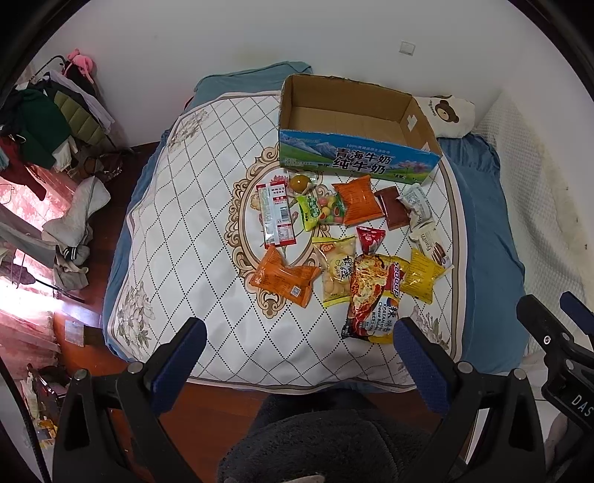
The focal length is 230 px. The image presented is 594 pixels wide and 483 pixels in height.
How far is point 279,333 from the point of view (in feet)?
1.236

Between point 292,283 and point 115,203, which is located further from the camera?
point 115,203

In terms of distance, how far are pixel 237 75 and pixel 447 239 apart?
4.386ft

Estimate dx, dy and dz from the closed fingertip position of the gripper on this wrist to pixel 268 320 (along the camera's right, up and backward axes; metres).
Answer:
(-0.052, -0.087, -0.253)

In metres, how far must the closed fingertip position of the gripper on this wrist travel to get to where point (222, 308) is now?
0.302

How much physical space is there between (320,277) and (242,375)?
243mm

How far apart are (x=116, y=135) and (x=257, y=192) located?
2000 millimetres

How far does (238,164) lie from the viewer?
0.467 meters

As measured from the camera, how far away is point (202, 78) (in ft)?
3.397

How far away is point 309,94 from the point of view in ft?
1.587

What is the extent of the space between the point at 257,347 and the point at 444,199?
513 millimetres

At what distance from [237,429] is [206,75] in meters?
2.032

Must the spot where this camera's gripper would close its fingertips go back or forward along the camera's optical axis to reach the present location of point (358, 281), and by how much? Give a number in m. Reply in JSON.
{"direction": "forward", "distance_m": 0.255}

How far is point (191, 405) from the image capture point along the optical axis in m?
0.924

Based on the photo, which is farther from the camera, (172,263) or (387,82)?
(387,82)

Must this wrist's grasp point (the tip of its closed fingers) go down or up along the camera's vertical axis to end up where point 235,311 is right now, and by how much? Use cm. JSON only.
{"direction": "down", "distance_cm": 7.4}

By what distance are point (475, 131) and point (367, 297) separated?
1441mm

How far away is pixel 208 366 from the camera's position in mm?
377

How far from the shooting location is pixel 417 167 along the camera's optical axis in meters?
0.395

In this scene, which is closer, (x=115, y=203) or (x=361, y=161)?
(x=361, y=161)

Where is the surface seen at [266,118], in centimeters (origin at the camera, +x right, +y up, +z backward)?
(-8.0, 32.8, -50.2)

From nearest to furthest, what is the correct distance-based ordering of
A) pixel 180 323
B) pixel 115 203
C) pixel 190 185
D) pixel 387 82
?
pixel 180 323, pixel 190 185, pixel 387 82, pixel 115 203

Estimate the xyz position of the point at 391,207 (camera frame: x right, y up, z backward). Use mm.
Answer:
(188, 87, -433)

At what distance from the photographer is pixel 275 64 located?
0.966 m

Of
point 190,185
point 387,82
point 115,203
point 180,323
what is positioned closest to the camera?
point 180,323

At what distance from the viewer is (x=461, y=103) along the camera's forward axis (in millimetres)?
856

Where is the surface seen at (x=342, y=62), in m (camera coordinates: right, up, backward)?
(0.244, 1.026, -0.928)
